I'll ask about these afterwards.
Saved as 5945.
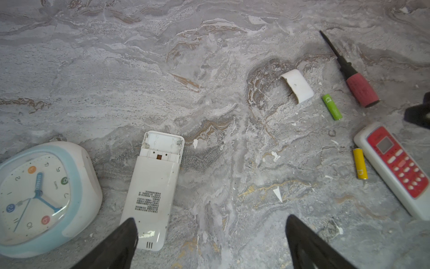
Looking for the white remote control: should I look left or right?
right
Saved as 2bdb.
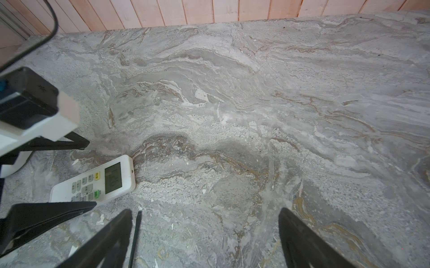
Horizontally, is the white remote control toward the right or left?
left
